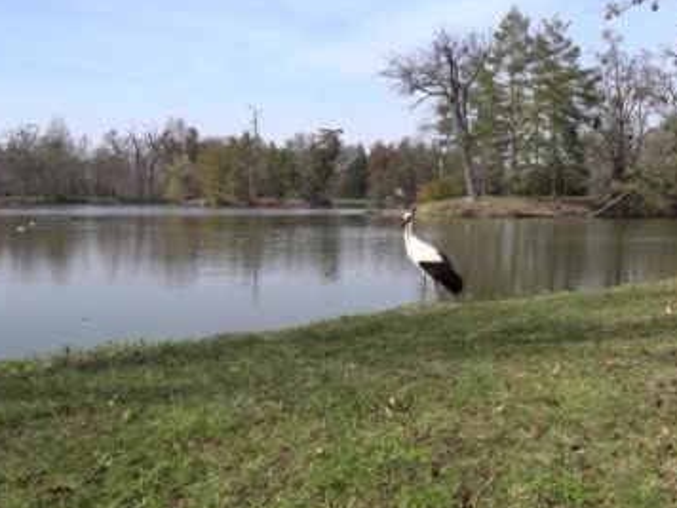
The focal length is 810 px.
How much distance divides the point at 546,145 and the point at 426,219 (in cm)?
1124

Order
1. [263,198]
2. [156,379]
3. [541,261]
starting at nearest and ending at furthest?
[156,379]
[541,261]
[263,198]

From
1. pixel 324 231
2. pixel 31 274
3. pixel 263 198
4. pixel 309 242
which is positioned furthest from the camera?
pixel 263 198

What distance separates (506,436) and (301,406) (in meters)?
1.24

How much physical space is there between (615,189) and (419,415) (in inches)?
82.7

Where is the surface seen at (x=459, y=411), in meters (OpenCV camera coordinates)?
(0.67, 0.88, 4.50)

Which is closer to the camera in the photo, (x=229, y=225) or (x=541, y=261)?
(x=541, y=261)

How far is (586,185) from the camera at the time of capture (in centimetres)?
5105

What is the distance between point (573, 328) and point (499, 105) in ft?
143

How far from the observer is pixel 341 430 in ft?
13.8

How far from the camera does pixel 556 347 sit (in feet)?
21.8

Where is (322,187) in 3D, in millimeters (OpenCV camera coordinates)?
(-1449, -6090, 74245)

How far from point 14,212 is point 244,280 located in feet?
129

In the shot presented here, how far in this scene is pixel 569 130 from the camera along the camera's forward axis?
48.1 m

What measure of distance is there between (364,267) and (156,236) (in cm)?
1162

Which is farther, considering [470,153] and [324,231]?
[470,153]

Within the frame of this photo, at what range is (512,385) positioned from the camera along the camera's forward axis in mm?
5098

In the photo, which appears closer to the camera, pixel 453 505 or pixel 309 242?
pixel 453 505

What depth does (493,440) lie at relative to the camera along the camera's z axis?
13.2 feet

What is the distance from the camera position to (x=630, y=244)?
85.0 feet

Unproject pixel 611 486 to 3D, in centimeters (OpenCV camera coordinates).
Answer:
(118, 100, 346)

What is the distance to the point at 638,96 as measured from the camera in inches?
215

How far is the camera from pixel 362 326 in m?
8.59
